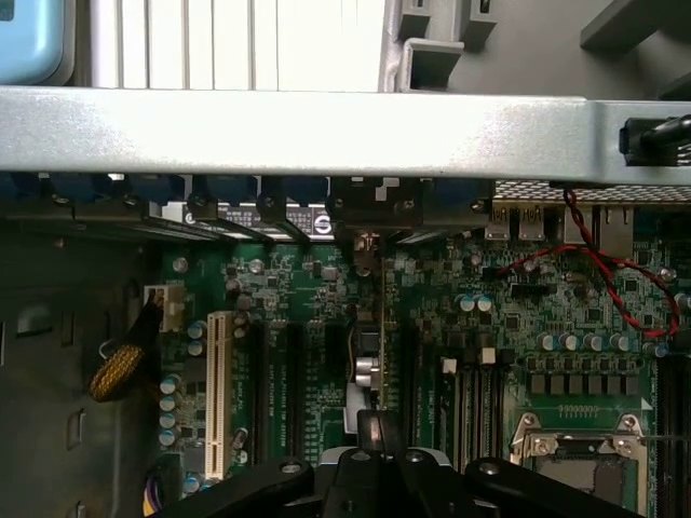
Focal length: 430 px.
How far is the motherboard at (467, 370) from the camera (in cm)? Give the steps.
Real span ≈ 27.6 cm
Edges: (161, 358), (659, 379)
Span in pixels = √((659 - 161)² + (379 - 358)²) = 498 px
Distance = focal length × real span / span in pixels = 430 × 27.6 / 498 = 23.8 cm
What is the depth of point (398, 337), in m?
0.232
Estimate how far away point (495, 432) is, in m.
0.232
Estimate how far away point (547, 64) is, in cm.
24.9
